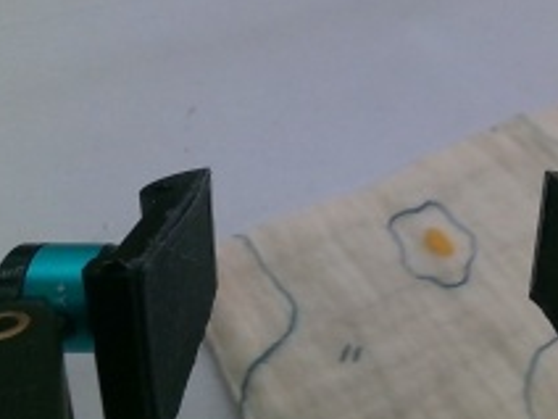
[INFO] the surface at (556,67) vs the surface at (498,164) nearer camera: surface at (498,164)
[INFO] Distance (the surface at (35,38), the surface at (556,67)) (centimeters): 20.5
[INFO] the surface at (409,296) vs the surface at (35,38) nearer camera: surface at (409,296)
